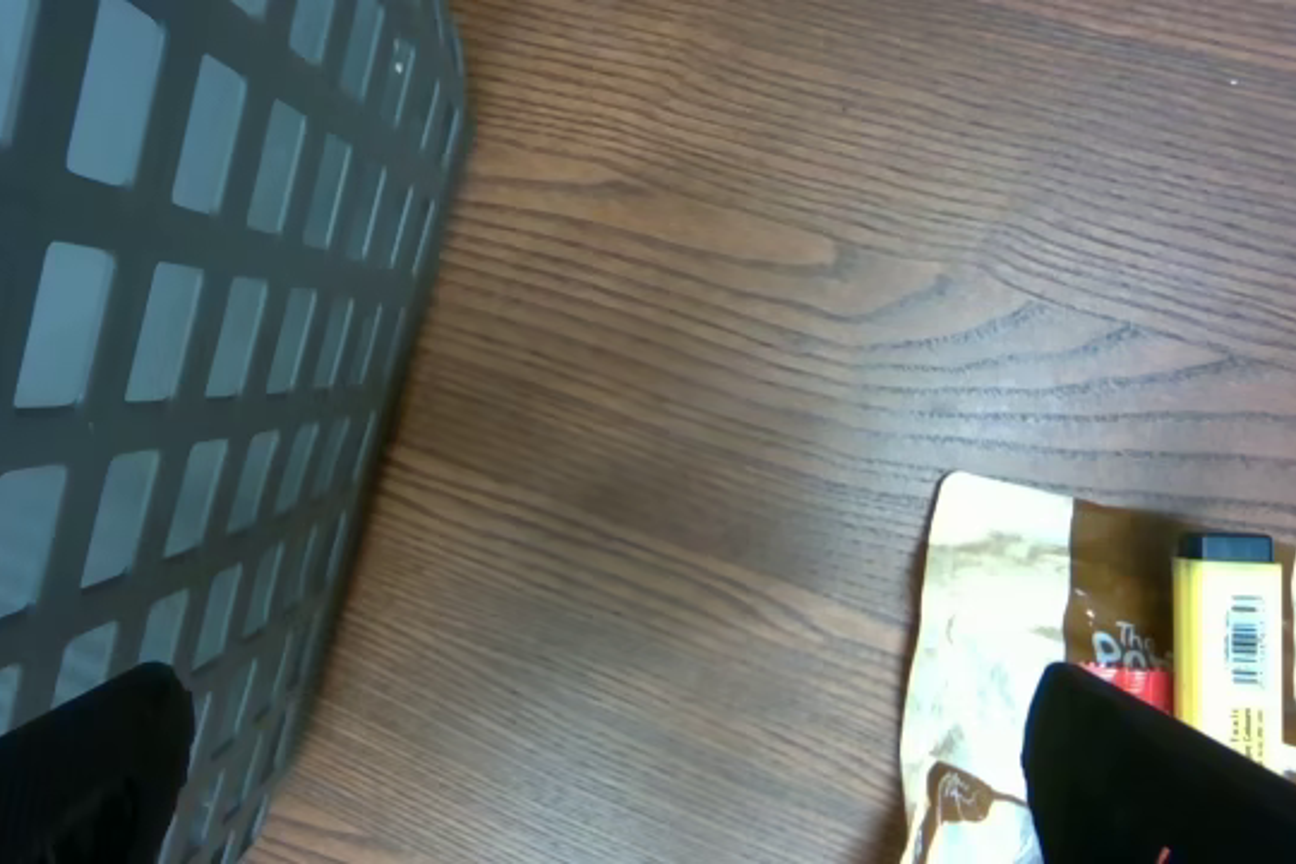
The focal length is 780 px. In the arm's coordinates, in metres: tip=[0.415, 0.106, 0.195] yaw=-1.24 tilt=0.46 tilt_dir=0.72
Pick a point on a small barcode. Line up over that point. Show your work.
Small barcode: at (1246, 613)
Going straight down, the gripper lands at: (690, 508)
Gap right in the image ~ 0.162 m
Gap up in the image ~ -0.020 m
Image right, in the arm's axes = (cos(yaw), sin(yaw)) = (cos(-1.24), sin(-1.24)) = (0.325, -0.946)
Image up, in the arm's axes = (-sin(yaw), cos(yaw)) = (0.946, 0.325)
Move = gap right * image right + gap up * image up = 0.162 * (0.325, -0.946) + (-0.020) * (0.946, 0.325) = (0.034, -0.160) m
Goal = tip + move = (0.415, 0.106) + (0.034, -0.160) = (0.449, -0.054) m
Distance to move = sqrt(0.034**2 + (-0.160)**2) = 0.164 m
Lined up before the move (within 0.02 m)? 0.164 >= 0.02, so no
